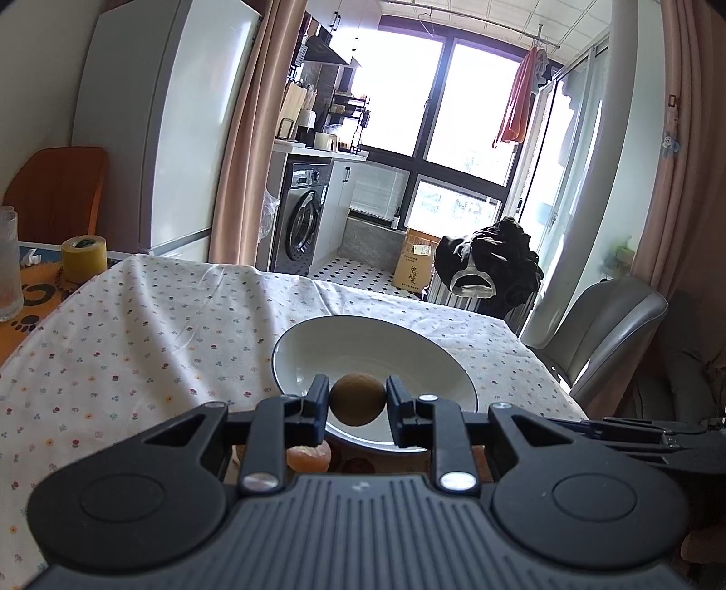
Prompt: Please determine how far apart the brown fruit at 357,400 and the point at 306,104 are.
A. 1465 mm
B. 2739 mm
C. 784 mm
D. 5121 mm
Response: B. 2739 mm

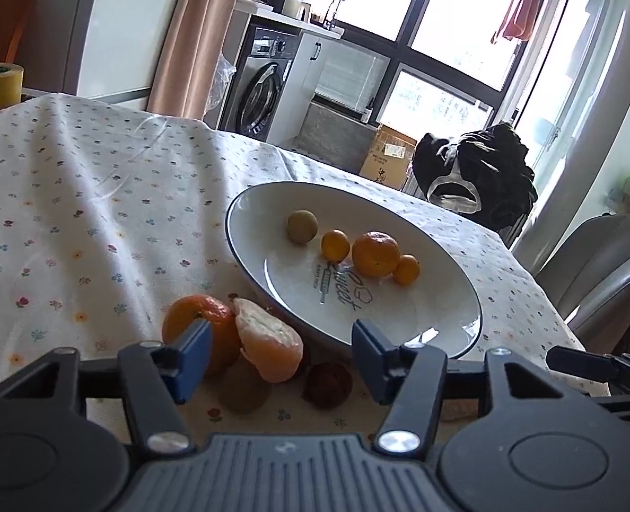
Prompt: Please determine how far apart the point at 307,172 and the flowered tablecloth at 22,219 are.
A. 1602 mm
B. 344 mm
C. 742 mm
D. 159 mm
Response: B. 344 mm

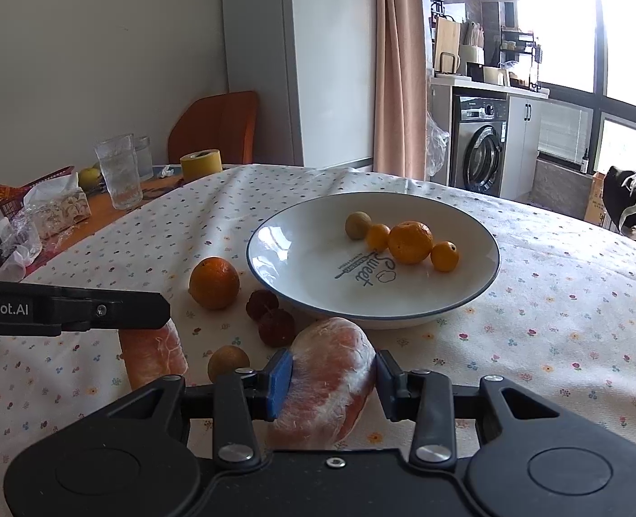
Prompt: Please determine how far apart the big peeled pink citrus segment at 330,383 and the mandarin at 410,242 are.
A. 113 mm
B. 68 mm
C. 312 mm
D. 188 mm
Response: D. 188 mm

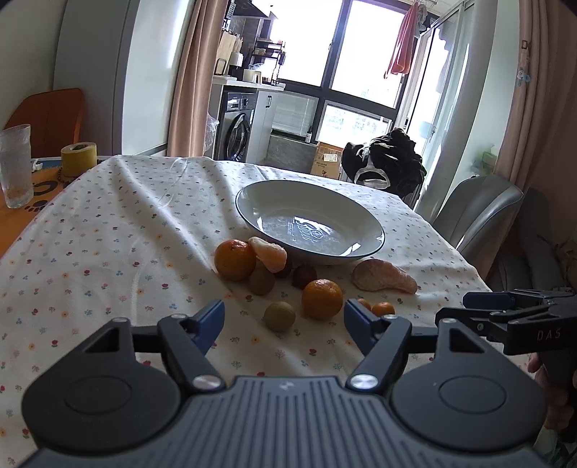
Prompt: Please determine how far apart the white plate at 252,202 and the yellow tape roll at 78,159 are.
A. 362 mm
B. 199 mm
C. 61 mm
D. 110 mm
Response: A. 362 mm

